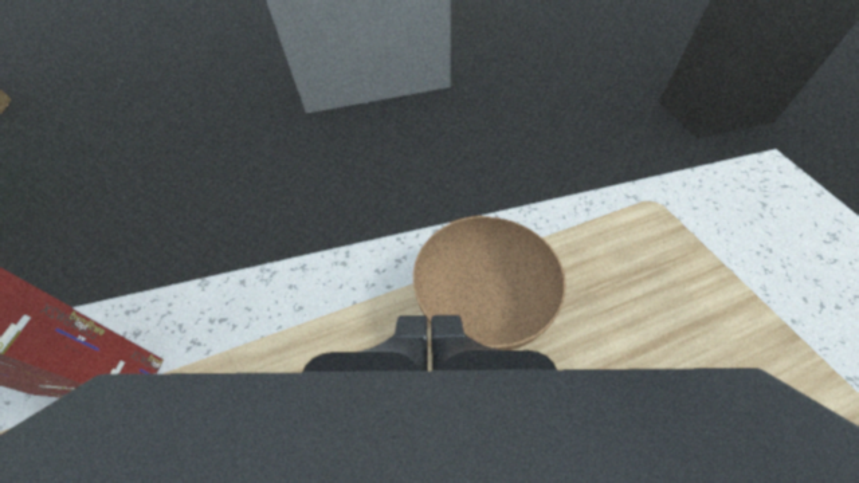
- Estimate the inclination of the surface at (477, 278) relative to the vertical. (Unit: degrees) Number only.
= 89
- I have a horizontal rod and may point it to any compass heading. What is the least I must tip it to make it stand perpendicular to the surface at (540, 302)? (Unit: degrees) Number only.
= 46
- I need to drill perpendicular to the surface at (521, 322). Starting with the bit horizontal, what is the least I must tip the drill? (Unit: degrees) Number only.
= 55
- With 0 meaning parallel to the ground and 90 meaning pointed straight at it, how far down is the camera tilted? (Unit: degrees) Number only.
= 54
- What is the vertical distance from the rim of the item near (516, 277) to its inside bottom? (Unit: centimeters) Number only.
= 3.3
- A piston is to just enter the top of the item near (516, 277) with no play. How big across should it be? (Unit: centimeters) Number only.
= 9.2
